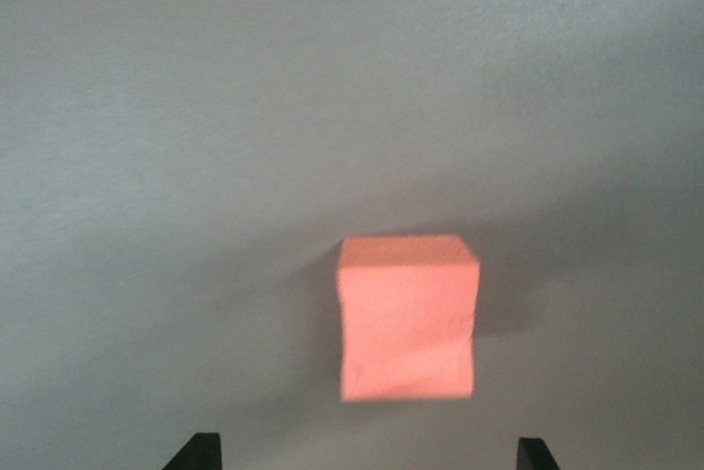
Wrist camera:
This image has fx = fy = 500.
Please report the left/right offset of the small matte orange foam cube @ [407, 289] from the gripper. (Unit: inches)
Right: 0.5 inches.
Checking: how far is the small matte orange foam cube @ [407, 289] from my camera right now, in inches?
8.2 inches.
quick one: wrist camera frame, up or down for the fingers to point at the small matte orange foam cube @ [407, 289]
Up.
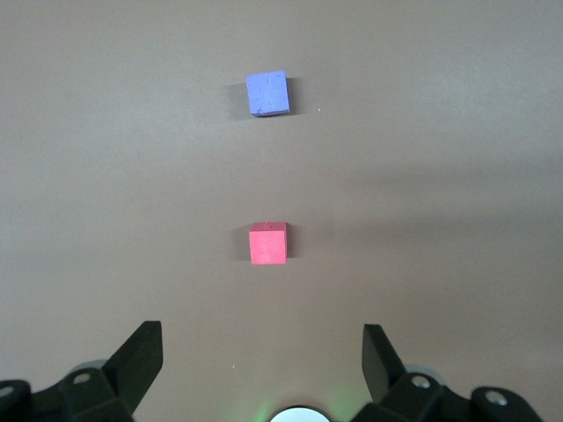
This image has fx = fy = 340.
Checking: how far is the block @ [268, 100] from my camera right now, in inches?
20.8 inches.
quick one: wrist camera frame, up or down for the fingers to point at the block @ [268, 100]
Up.
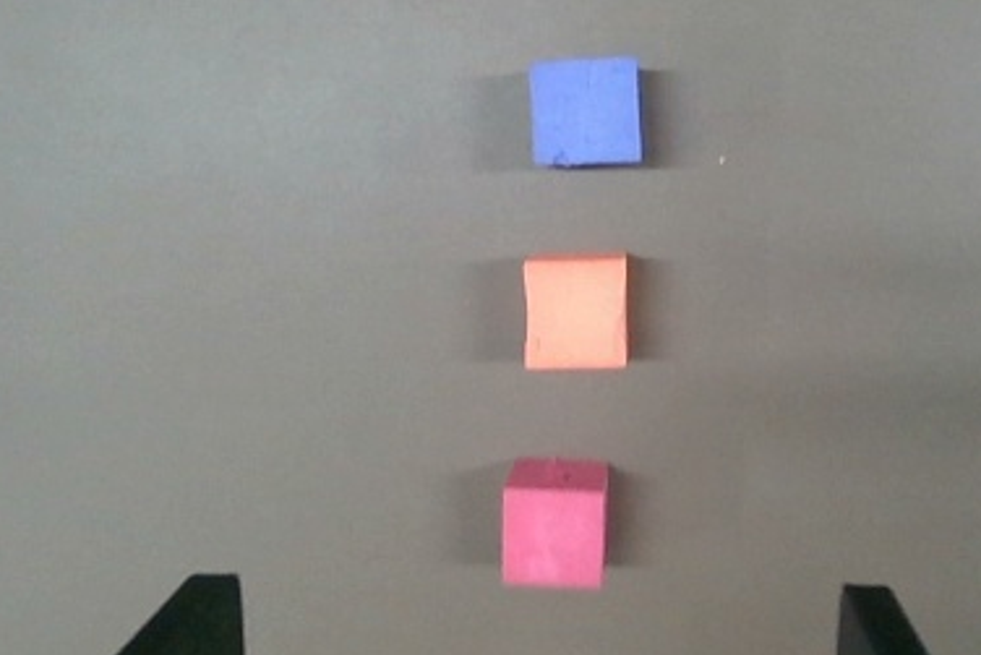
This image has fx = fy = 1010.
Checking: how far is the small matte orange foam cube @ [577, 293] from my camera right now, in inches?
22.9 inches.
